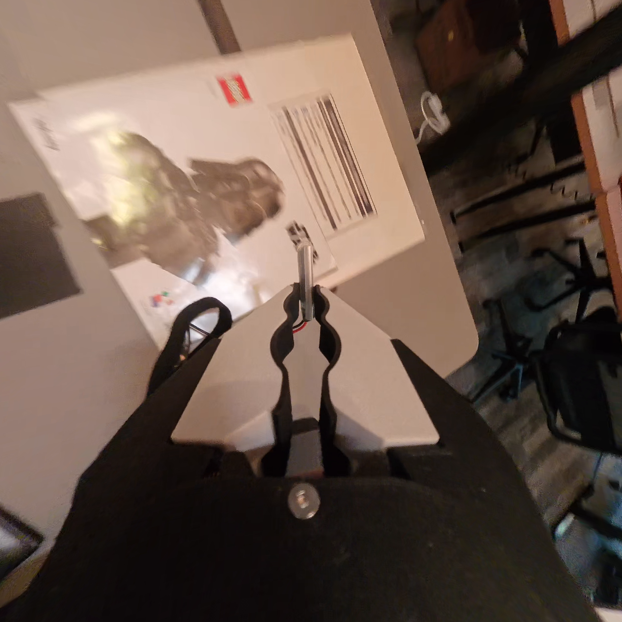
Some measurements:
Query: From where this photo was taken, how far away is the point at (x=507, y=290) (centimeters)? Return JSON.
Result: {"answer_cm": 182.2}
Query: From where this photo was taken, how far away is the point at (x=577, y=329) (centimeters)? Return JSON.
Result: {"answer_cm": 116.0}
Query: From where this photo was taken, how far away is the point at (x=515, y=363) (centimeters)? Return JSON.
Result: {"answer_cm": 154.8}
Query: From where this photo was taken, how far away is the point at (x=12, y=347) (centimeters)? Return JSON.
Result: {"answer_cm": 18.7}
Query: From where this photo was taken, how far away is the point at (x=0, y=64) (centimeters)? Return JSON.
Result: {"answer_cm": 18.2}
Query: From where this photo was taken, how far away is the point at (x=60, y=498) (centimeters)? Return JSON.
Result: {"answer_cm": 19.8}
